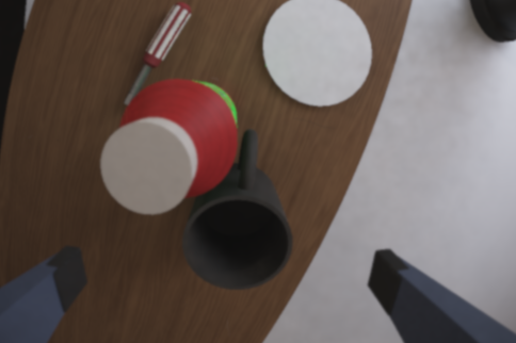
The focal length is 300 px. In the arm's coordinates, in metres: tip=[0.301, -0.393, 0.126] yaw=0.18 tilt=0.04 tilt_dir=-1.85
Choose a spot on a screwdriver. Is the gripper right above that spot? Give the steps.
Screwdriver: at (160, 45)
Going straight down, the gripper lands at: (232, 158)
Error right in the picture ~ -0.059 m
Error up in the picture ~ 0.098 m
Picture right, in the arm's axes = (cos(yaw), sin(yaw)) = (cos(0.18), sin(0.18)) = (0.984, 0.179)
Picture up, in the arm's axes = (-sin(yaw), cos(yaw)) = (-0.179, 0.984)
Move = error right * picture right + error up * picture up = -0.059 * (0.984, 0.179) + 0.098 * (-0.179, 0.984) = (-0.076, 0.086) m
New position = tip + move = (0.301, -0.393) + (-0.076, 0.086) = (0.225, -0.307) m
Length of the move = sqrt((-0.076)**2 + 0.086**2) = 0.115 m
Lined up (within 0.02 m)? 0.115 >= 0.02, so no
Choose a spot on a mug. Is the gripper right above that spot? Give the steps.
Mug: at (239, 227)
Going straight down, the gripper lands at: (232, 158)
Error right in the picture ~ 0.007 m
Error up in the picture ~ -0.064 m
Picture right, in the arm's axes = (cos(yaw), sin(yaw)) = (cos(0.18), sin(0.18)) = (0.984, 0.179)
Picture up, in the arm's axes = (-sin(yaw), cos(yaw)) = (-0.179, 0.984)
Move = error right * picture right + error up * picture up = 0.007 * (0.984, 0.179) + (-0.064) * (-0.179, 0.984) = (0.018, -0.062) m
New position = tip + move = (0.301, -0.393) + (0.018, -0.062) = (0.319, -0.455) m
Length of the move = sqrt(0.018**2 + (-0.062)**2) = 0.065 m
Lined up (within 0.02 m)? 0.065 >= 0.02, so no
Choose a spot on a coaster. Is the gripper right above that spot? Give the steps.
Coaster: at (317, 50)
Going straight down, the gripper lands at: (232, 158)
Error right in the picture ~ 0.071 m
Error up in the picture ~ 0.096 m
Picture right, in the arm's axes = (cos(yaw), sin(yaw)) = (cos(0.18), sin(0.18)) = (0.984, 0.179)
Picture up, in the arm's axes = (-sin(yaw), cos(yaw)) = (-0.179, 0.984)
Move = error right * picture right + error up * picture up = 0.071 * (0.984, 0.179) + 0.096 * (-0.179, 0.984) = (0.053, 0.107) m
New position = tip + move = (0.301, -0.393) + (0.053, 0.107) = (0.354, -0.286) m
Length of the move = sqrt(0.053**2 + 0.107**2) = 0.119 m
Lined up (within 0.02 m)? 0.119 >= 0.02, so no
